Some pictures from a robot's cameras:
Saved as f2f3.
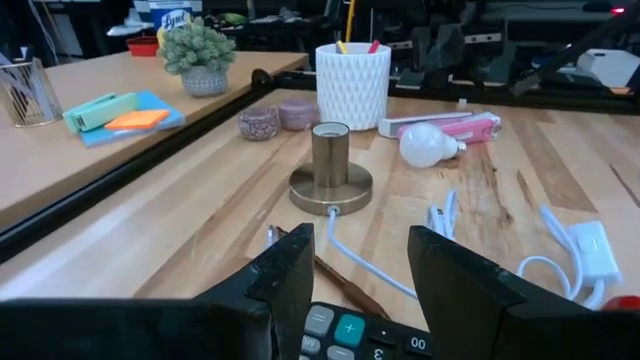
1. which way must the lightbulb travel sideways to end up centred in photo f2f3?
left
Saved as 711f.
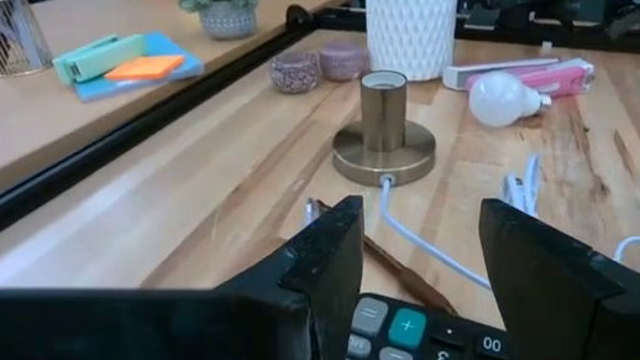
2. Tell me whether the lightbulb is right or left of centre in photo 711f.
right
